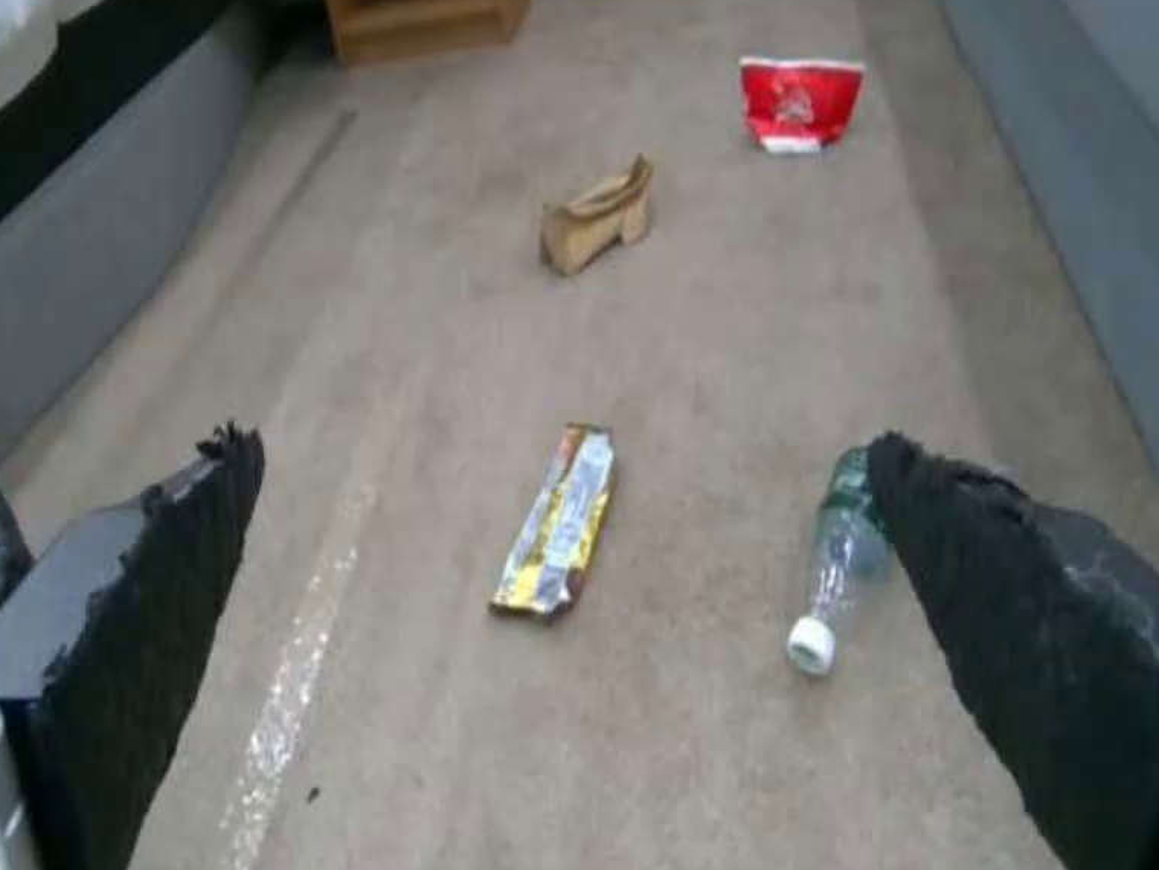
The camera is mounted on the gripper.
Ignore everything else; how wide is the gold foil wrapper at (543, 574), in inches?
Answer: 2.6
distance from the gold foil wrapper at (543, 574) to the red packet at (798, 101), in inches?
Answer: 27.7
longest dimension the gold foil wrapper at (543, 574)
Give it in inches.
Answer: 7.1
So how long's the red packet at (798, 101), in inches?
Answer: 5.6
